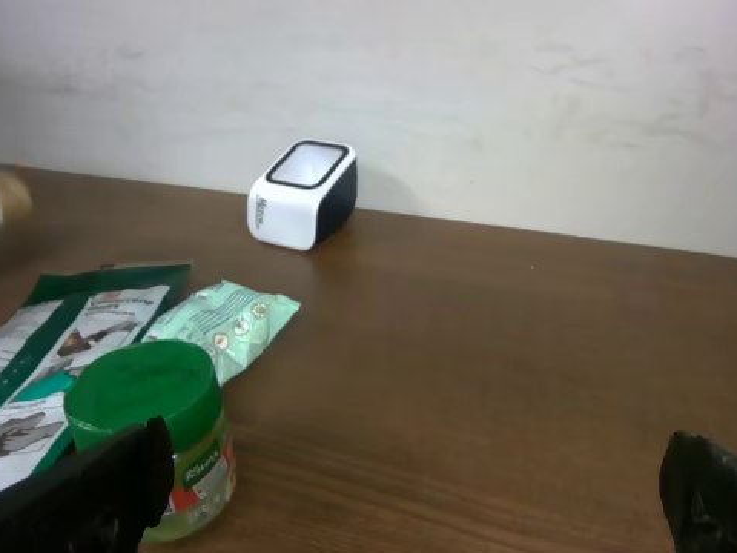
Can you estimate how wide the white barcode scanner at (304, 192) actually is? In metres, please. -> About 0.117 metres, judging by the image.
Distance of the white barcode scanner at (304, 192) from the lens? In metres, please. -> About 0.526 metres from the camera.
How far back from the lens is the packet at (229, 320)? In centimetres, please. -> Approximately 35.2 centimetres.
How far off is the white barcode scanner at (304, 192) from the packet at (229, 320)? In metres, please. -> Close to 0.211 metres.
